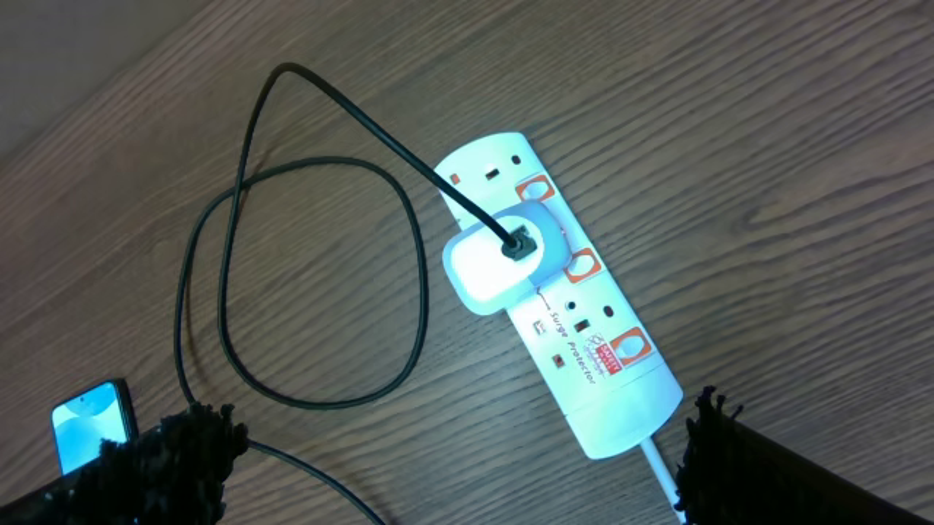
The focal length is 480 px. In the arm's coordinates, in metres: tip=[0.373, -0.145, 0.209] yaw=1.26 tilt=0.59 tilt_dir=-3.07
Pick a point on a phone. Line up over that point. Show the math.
Phone: pixel (92, 417)
Spot straight below the gripper: (542, 355)
Error right in the picture ≈ -0.366 m
Error up in the picture ≈ -0.064 m
Picture right, in the arm's axes = (cos(yaw), sin(yaw)) = (cos(1.26), sin(1.26)) = (0.306, 0.952)
Picture up, in the arm's axes = (-sin(yaw), cos(yaw)) = (-0.952, 0.306)
Move = error right * picture right + error up * picture up = -0.366 * (0.306, 0.952) + (-0.064) * (-0.952, 0.306) = (-0.051, -0.368) m
Goal = tip + move = (0.373, -0.145) + (-0.051, -0.368) = (0.322, -0.513) m
Length of the move = sqrt((-0.051)^2 + (-0.368)^2) = 0.372 m
Already lined up (within 0.02 m)? 0.372 >= 0.02, so no
